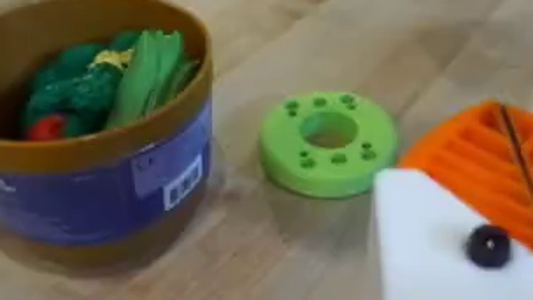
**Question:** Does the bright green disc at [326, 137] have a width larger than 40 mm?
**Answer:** yes

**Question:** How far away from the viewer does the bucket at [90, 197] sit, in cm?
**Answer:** 29.8 cm.

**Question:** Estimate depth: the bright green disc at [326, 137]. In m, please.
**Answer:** The bright green disc at [326, 137] sits about 0.427 m away.

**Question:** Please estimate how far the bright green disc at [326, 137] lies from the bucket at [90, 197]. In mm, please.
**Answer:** That's roughly 168 mm.

